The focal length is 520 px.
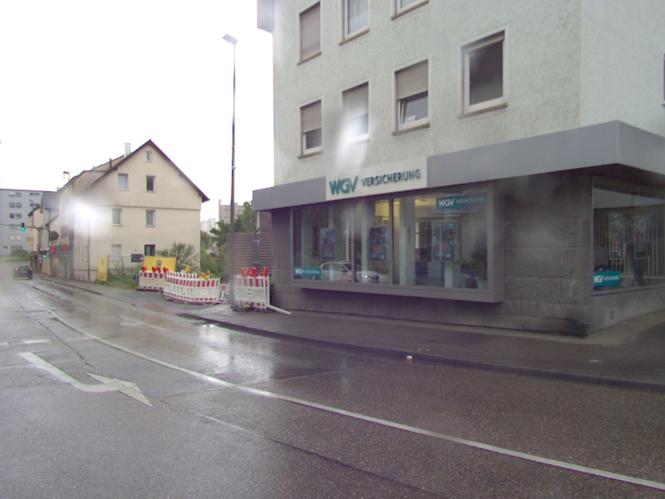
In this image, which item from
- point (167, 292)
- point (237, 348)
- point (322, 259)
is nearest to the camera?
point (322, 259)

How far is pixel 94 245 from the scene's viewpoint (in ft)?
132

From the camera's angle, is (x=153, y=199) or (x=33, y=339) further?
(x=153, y=199)

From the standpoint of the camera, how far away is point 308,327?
1244 centimetres

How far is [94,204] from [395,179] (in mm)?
35046

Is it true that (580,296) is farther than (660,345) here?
Yes

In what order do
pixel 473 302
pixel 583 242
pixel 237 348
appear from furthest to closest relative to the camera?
pixel 237 348
pixel 473 302
pixel 583 242

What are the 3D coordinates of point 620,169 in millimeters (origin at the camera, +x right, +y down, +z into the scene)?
(4697, -1275, 8959)

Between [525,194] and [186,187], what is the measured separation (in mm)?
38541

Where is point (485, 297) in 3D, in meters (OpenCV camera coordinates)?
(3.01, 0.93, 10.62)

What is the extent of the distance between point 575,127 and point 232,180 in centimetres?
1293

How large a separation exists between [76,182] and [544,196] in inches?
1764

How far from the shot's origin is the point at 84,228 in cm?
4330

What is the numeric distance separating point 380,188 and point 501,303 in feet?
12.1

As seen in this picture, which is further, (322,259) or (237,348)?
(237,348)

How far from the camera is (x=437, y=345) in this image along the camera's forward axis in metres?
9.56

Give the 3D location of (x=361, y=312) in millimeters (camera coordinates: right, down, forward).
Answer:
(746, 1594, 13669)

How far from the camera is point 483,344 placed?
10966 millimetres

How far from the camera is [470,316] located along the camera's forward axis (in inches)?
445

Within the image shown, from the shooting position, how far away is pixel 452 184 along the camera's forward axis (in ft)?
36.0

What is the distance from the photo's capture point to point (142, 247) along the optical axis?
139ft

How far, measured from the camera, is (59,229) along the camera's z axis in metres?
56.1

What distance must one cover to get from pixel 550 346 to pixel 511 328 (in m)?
1.15
